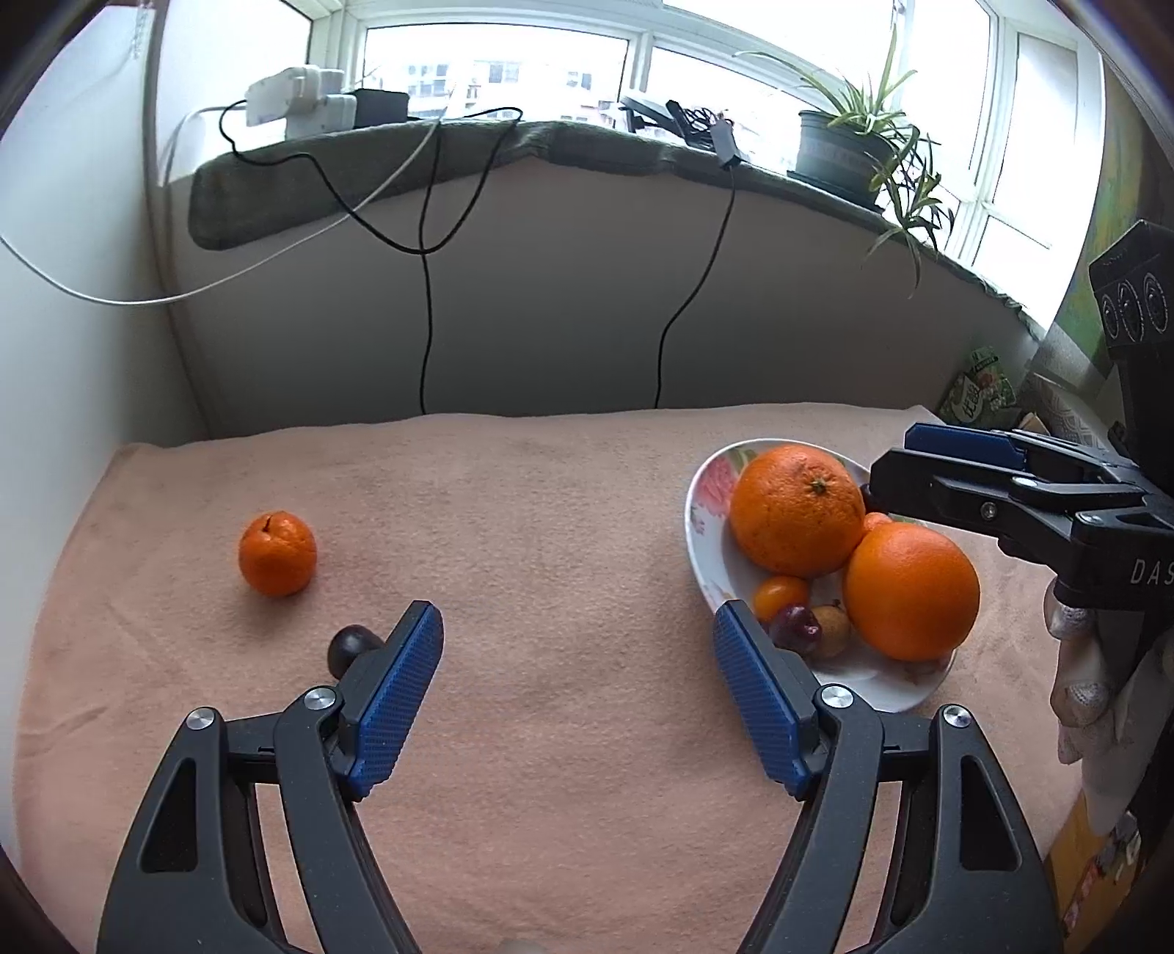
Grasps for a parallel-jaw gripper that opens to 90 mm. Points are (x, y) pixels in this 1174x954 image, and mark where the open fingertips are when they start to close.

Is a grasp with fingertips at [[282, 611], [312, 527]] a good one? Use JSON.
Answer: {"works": true}

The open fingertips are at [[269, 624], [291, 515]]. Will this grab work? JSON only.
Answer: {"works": true}

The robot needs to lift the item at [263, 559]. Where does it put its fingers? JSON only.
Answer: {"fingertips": [[234, 599], [334, 531]]}

